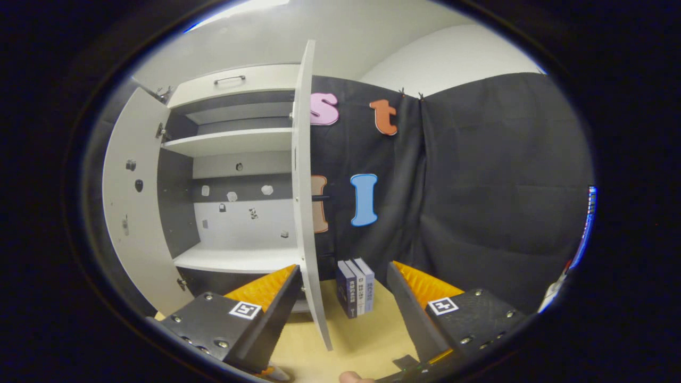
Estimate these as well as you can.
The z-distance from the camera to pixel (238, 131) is 0.404 m.
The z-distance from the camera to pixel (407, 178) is 0.909 m.
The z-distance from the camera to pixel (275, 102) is 0.500 m.
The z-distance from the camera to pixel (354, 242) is 0.900 m.
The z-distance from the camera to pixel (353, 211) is 0.877 m.
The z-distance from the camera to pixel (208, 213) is 0.566 m.
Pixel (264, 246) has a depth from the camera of 0.664 m.
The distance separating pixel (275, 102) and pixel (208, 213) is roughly 0.580 m.
